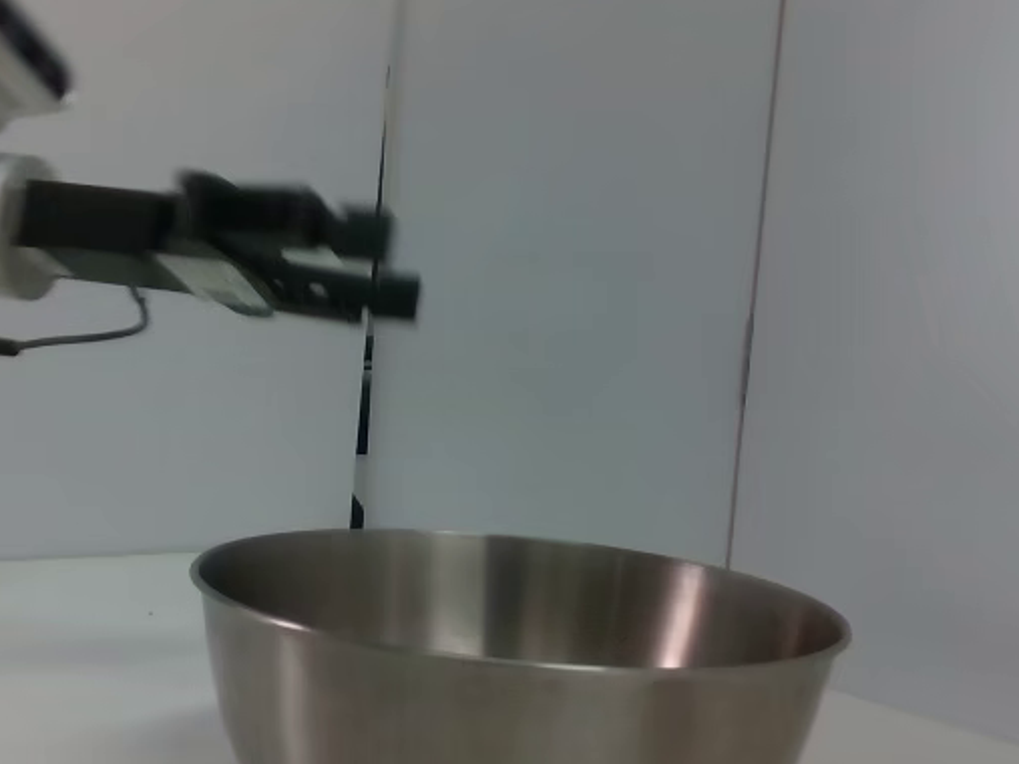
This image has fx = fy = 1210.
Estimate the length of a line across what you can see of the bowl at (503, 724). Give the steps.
Real size ≈ 17.5 cm
Edges: (221, 709), (803, 743)
Apparent size = √((803 - 221)² + (743 - 709)²) = 583 px
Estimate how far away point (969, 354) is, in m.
0.600
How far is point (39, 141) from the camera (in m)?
0.816
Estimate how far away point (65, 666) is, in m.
0.591
